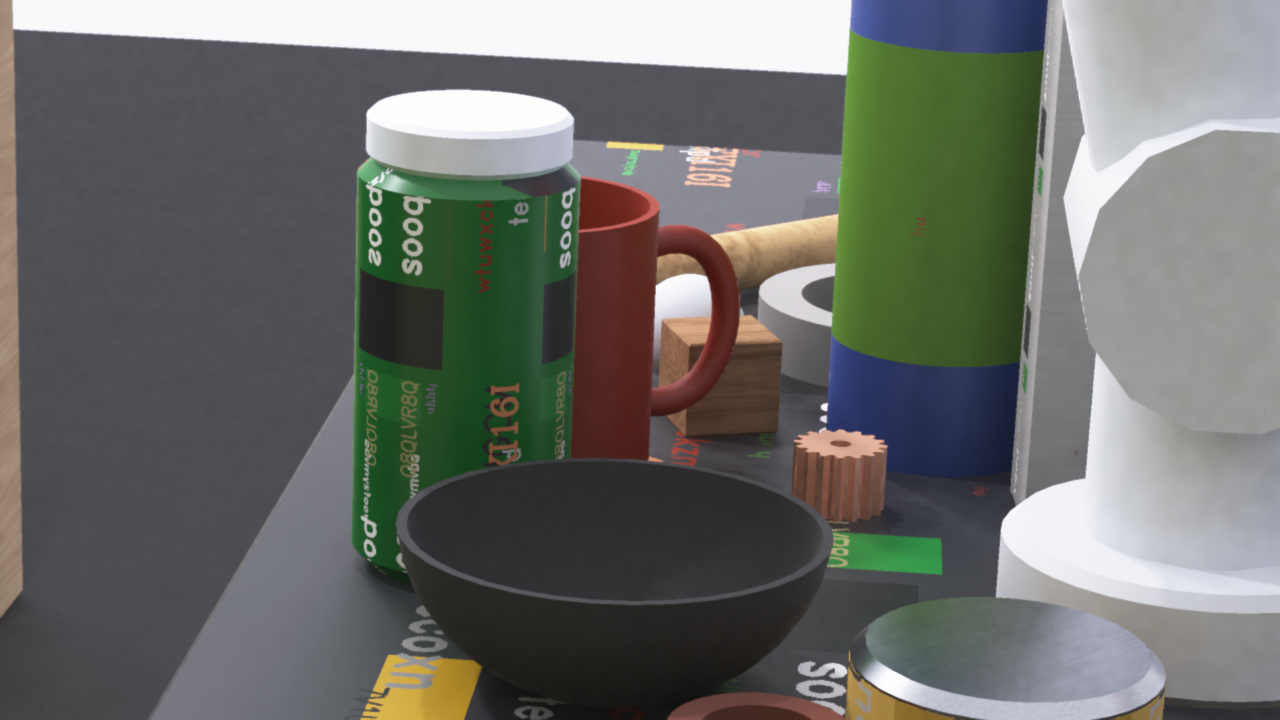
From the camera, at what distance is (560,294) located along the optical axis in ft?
3.152

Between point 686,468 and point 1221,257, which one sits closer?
point 1221,257

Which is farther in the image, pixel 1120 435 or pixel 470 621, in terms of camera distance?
pixel 1120 435

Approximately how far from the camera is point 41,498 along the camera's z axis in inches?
128.09

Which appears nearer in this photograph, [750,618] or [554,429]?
[750,618]

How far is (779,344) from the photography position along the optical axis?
113.3 centimetres

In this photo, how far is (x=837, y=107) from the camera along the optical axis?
17.476ft

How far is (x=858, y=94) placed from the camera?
42.79 inches

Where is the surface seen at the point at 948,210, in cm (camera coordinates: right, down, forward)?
(10.5, -5.1, 107.5)

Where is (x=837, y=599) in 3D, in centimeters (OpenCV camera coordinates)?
(6.1, 7.4, 98.1)

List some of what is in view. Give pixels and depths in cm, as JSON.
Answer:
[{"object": "gear", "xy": [840, 474], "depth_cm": 104.7}, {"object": "block", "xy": [738, 384], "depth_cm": 113.3}]

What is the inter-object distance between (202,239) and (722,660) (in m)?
3.500

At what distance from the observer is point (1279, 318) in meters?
0.880

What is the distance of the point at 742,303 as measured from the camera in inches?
51.67

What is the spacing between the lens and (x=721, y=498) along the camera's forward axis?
953mm

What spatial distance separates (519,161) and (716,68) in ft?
15.420

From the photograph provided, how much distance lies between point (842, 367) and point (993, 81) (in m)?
0.119

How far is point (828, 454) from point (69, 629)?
1961mm
